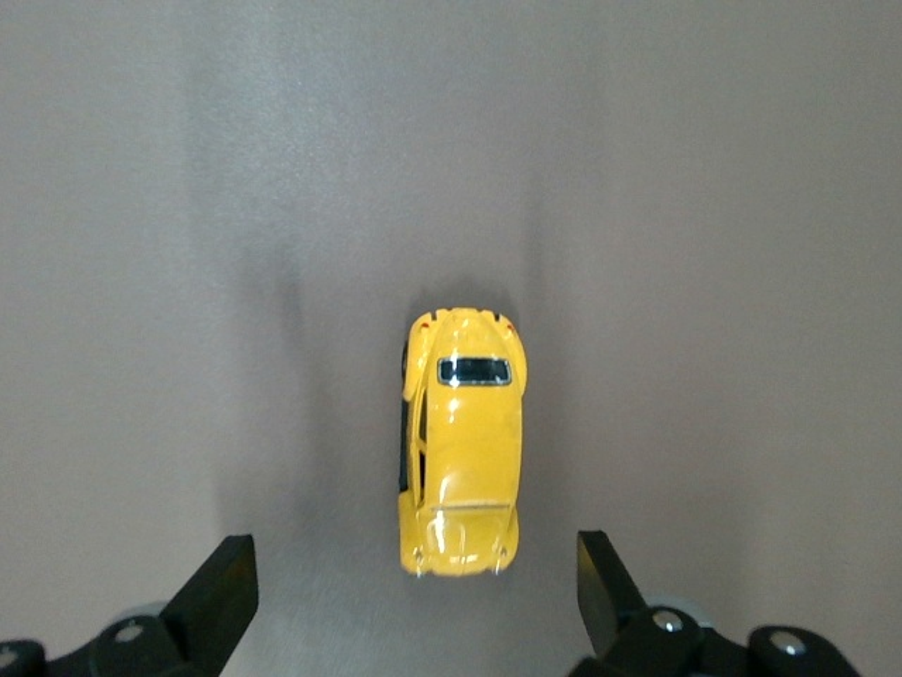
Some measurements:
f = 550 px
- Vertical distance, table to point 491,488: 3.2 cm
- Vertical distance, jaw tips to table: 6.6 cm
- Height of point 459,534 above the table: 2.6 cm
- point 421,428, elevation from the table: 2.5 cm
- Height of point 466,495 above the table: 3.2 cm
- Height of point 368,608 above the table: 0.0 cm
